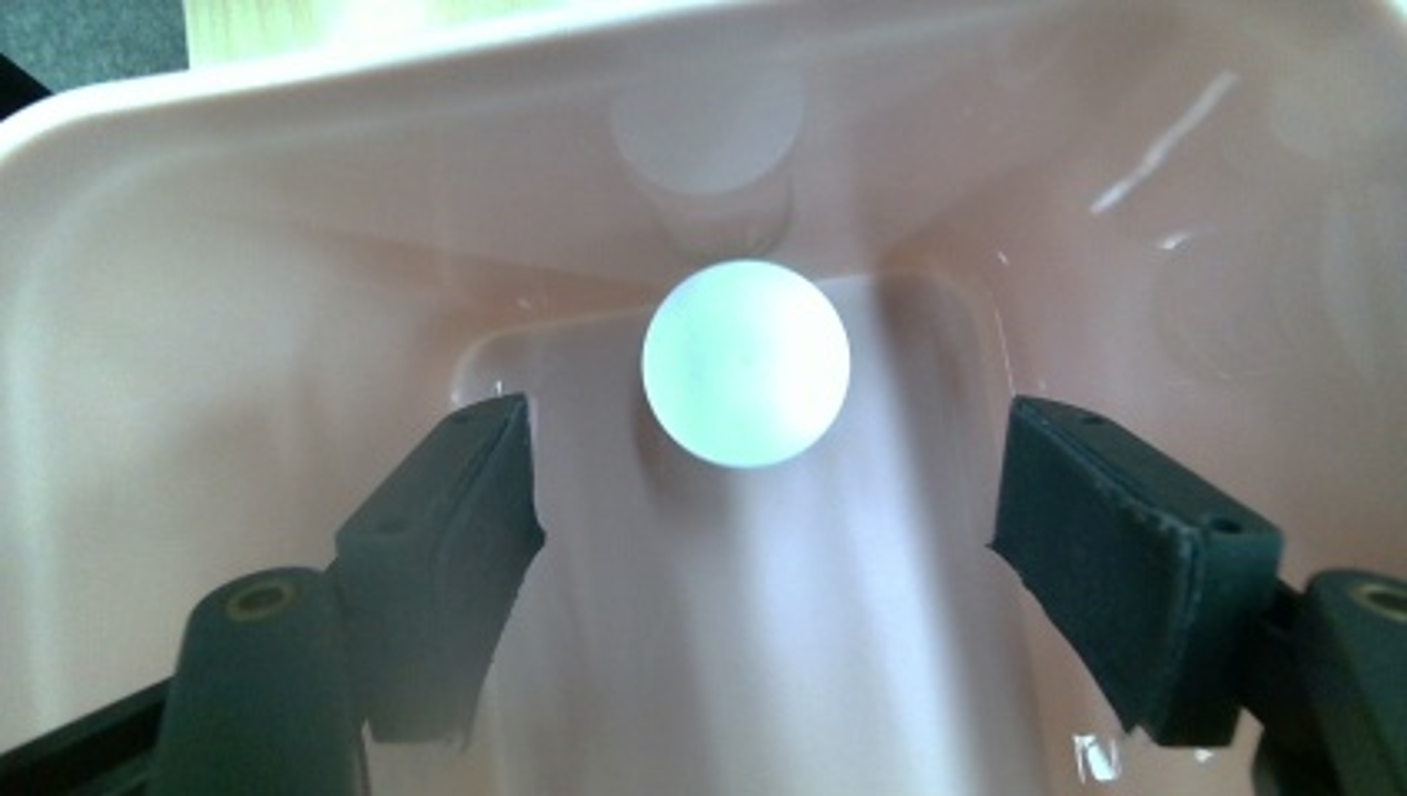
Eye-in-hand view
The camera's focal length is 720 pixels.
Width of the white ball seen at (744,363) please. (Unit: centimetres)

approx. 3.9 centimetres

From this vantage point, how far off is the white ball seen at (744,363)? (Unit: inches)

approx. 5.4 inches

